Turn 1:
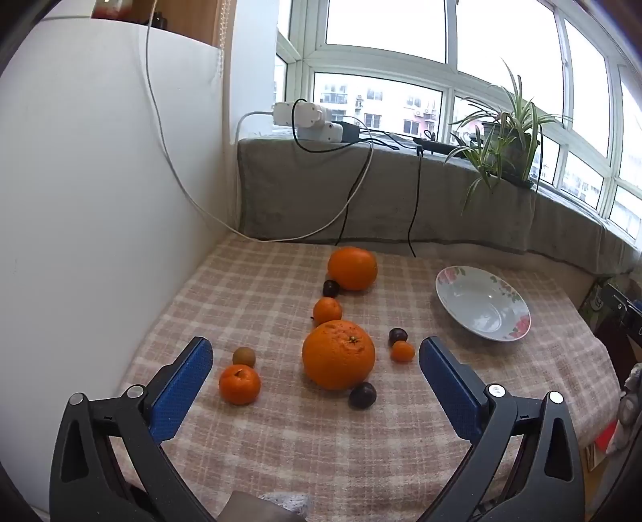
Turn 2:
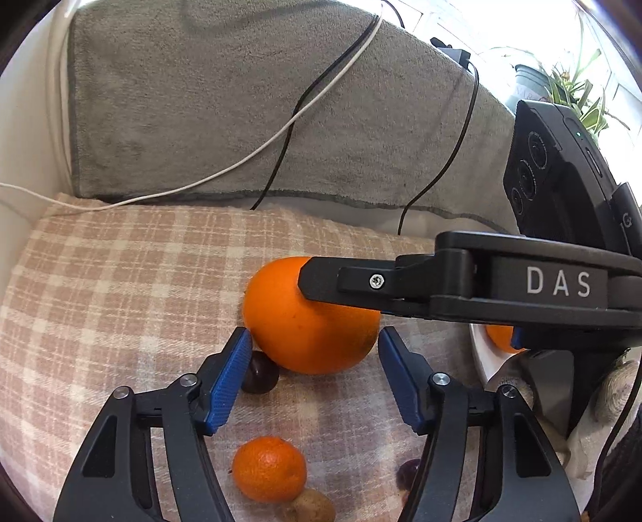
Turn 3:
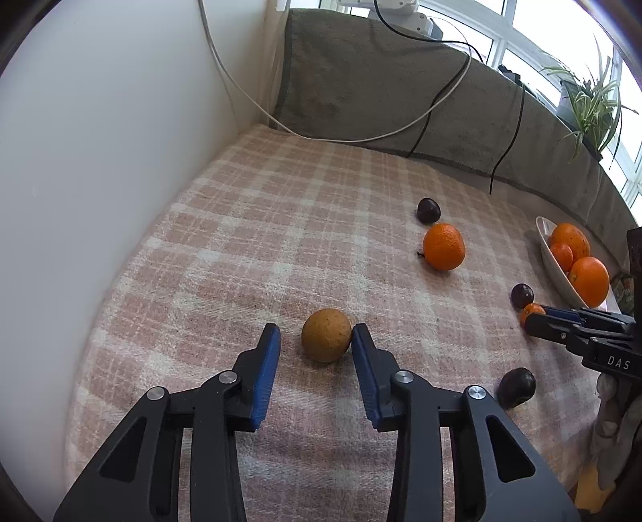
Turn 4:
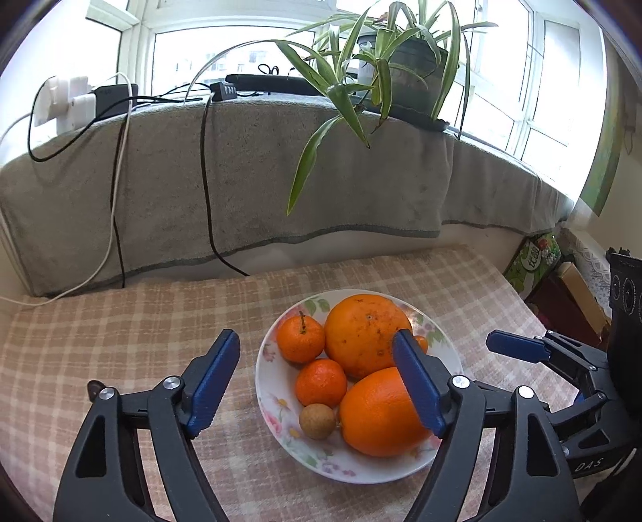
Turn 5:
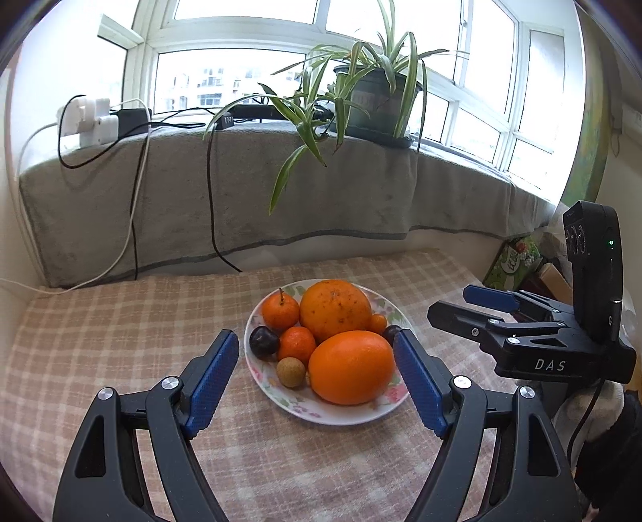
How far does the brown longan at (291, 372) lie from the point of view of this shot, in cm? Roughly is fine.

19

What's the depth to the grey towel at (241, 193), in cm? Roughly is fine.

31

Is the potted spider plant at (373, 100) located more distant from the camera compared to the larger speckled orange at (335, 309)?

Yep.

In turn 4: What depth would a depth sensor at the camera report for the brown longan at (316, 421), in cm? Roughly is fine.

14

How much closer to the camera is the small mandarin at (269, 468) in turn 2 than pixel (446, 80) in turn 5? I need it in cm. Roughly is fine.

88

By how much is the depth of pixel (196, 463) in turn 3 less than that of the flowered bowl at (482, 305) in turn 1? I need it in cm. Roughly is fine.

30

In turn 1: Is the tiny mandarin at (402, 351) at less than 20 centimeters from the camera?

Nope.

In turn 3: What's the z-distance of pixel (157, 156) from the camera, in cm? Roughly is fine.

15

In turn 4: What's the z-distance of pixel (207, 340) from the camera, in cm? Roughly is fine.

22

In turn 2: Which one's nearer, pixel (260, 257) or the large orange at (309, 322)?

large orange at (309, 322)

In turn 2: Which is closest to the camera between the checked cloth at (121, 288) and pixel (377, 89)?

checked cloth at (121, 288)

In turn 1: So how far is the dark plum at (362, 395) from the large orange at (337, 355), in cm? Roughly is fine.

5

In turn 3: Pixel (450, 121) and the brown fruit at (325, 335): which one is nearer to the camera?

brown fruit at (325, 335)

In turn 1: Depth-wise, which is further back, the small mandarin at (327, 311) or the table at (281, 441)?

small mandarin

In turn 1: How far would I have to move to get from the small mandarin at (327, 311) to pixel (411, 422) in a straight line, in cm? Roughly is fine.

17

